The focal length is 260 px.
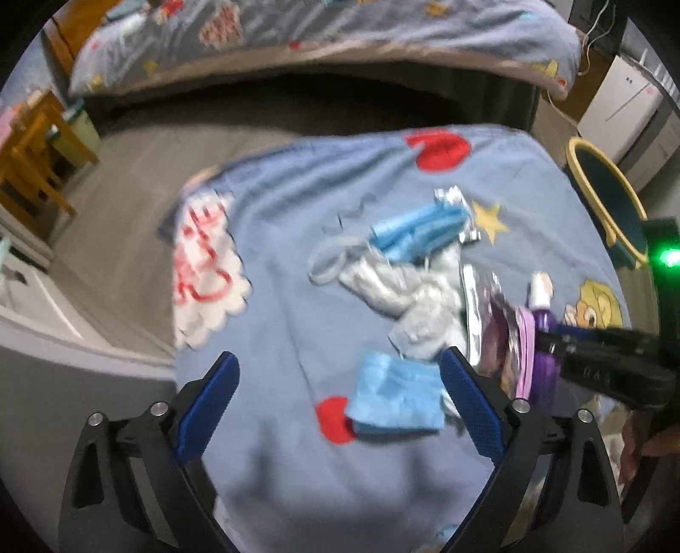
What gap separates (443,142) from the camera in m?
0.26

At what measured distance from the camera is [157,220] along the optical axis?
523 mm

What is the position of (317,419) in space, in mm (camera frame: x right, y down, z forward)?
(-16, 99, 169)

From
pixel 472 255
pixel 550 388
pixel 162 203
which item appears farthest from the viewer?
pixel 162 203

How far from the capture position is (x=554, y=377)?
14.7 cm

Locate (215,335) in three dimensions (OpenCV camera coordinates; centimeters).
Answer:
(-10.0, 4.4, 18.9)

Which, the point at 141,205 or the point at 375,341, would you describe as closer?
the point at 375,341

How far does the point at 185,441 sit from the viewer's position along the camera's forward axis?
0.06 metres

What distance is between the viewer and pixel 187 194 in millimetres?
243

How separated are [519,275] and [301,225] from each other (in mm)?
217

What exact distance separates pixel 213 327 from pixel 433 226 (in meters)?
0.19

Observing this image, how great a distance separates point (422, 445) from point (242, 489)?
14.3 cm

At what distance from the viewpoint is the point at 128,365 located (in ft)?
0.49

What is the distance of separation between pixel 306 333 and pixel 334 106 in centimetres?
71.3

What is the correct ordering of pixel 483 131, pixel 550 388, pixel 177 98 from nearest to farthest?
1. pixel 550 388
2. pixel 483 131
3. pixel 177 98

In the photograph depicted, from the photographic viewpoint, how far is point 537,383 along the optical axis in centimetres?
15.0

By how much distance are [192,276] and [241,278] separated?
4.6 centimetres

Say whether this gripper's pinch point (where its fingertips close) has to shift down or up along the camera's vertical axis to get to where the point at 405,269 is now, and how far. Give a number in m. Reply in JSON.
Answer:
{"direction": "up", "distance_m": 0.043}

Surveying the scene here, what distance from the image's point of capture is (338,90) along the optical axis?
2.207ft

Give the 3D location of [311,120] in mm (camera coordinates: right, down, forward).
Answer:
(-80, -443, 624)

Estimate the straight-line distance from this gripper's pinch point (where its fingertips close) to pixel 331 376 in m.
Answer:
0.06

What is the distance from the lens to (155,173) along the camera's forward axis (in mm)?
585

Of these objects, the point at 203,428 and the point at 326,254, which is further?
the point at 326,254

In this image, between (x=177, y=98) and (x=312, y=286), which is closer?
(x=312, y=286)

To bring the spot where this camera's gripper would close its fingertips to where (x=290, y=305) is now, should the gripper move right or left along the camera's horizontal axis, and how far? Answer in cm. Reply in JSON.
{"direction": "left", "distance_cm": 3.8}

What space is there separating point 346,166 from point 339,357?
0.586 feet

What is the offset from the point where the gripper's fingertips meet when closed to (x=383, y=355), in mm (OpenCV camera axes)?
(27, 12, 26)
